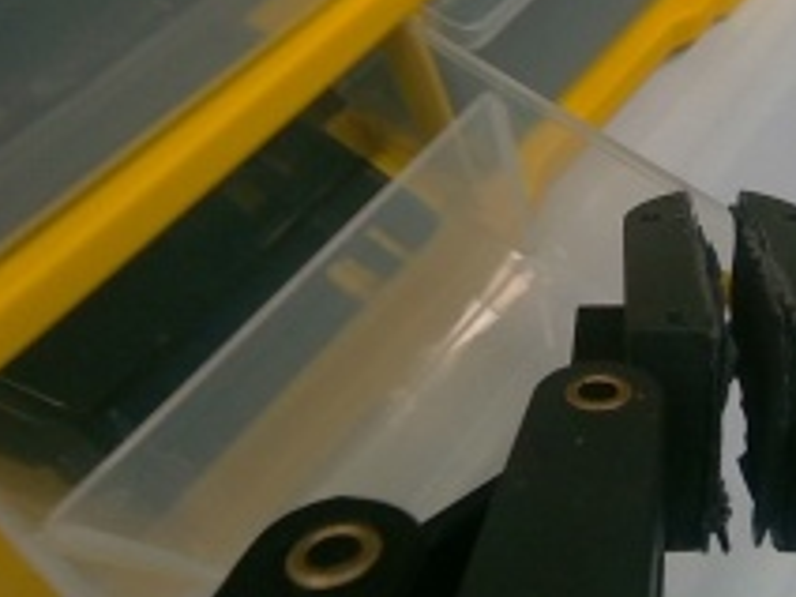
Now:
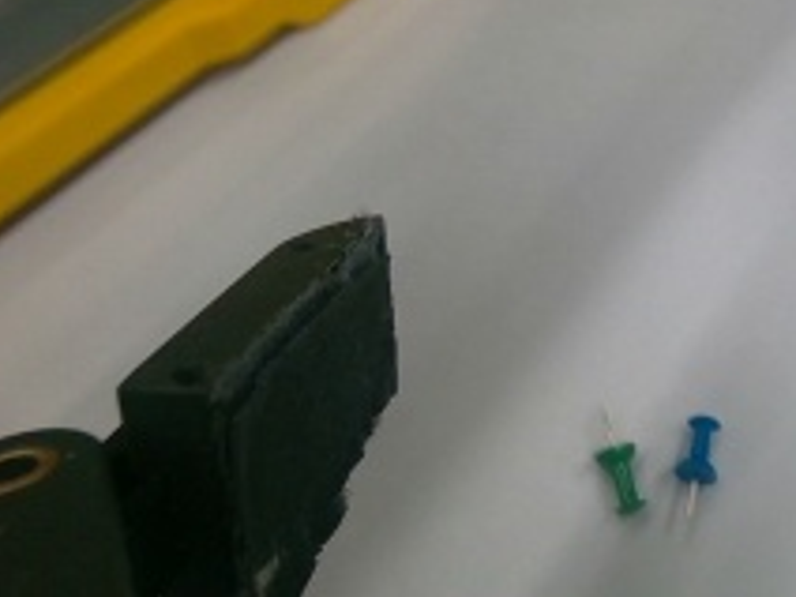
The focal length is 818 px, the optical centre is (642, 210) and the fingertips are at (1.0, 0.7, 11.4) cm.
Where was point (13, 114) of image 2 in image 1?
[584, 85]
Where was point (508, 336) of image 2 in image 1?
out of view
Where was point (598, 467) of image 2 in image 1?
out of view
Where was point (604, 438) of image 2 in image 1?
out of view
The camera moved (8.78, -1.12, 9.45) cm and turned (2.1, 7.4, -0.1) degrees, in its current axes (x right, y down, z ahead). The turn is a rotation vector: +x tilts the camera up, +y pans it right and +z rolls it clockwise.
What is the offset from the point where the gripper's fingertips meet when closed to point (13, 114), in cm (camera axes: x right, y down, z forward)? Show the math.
Same point in image 1: (584, 85)
Lens distortion: small
With the camera's turn undone = (584, 85) rotated by (-2.1, -7.4, 0.1) degrees = (477, 113)
Disparity in x = 477 - 13 = 464 px
Pixels from centre = 477 - 642 = -165 px
Depth = (focal length * move right - pixels from centre * move ahead) / disparity = (818 * 8.78 - (-165) * 9.45) / 464 = (7182.04 - (-1559.25)) / 464 = 8741.29 / 464 = 18.8 cm
Right of the camera = (x - centre x) * depth / focal length = (13 - 642) * 18.8 / 818 = -14.5 cm
Down from the camera = (y - centre y) * depth / focal length = (114 - 210) * 18.8 / 818 = -2.2 cm
Offset = (right, down, depth) - fingertips = (-14.5, -2.2, 18.8) - (1.0, 0.7, 11.4) = (-15.5, -2.9, 7.4) cm
Between the fingers? no
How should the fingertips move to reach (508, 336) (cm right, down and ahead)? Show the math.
Same point in image 1: out of view, so can't triangulate
Estimated depth: about 18.9 cm
Right of the camera = (x - centre x) * depth / focal length = (508 - 642) * 18.9 / 818 = -3.1 cm
Down from the camera = (y - centre y) * depth / focal length = (336 - 210) * 18.9 / 818 = 2.9 cm
Offset = (right, down, depth) - fingertips = (-3.1, 2.9, 18.9) - (1.0, 0.7, 11.4) = (-4.1, 2.2, 7.5) cm
Between the fingers? no
